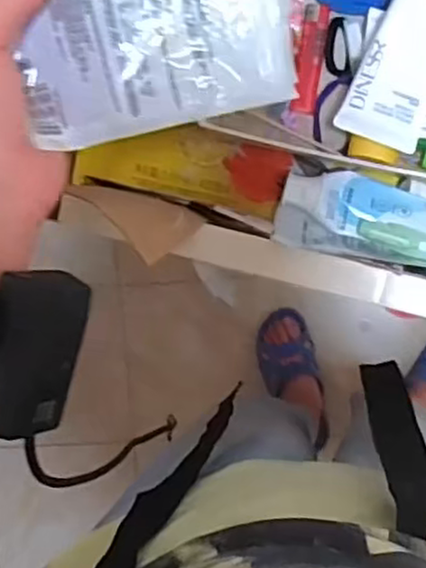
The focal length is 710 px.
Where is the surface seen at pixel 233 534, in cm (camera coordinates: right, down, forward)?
(0.9, 11.2, 31.5)

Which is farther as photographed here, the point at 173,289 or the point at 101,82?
the point at 173,289

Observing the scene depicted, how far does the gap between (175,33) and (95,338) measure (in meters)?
1.128

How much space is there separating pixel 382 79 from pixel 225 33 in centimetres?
18.7

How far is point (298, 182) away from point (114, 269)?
91.2 cm

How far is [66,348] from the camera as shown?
303 millimetres

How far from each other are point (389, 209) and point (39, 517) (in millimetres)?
1094

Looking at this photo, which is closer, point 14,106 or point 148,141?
point 14,106

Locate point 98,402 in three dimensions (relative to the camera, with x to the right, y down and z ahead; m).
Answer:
(-0.222, 0.234, 1.419)

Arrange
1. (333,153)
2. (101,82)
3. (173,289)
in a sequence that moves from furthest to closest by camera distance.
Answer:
(173,289)
(333,153)
(101,82)

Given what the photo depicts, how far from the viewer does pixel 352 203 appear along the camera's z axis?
512 millimetres

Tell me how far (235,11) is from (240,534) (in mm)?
239

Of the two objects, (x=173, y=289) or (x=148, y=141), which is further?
(x=173, y=289)

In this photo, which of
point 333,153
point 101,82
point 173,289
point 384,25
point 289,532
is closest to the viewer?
point 289,532

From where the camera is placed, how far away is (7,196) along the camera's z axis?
12.31 inches

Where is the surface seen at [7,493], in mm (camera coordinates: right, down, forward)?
(-398, 411, 1416)

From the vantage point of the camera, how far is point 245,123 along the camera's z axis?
54.8 centimetres

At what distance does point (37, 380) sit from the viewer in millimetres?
301

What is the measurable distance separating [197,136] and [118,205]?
0.152 metres

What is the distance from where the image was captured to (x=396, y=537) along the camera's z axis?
0.303m

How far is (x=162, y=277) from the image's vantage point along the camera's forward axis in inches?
56.38

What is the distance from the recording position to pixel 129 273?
1405 mm

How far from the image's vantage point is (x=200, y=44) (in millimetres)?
338
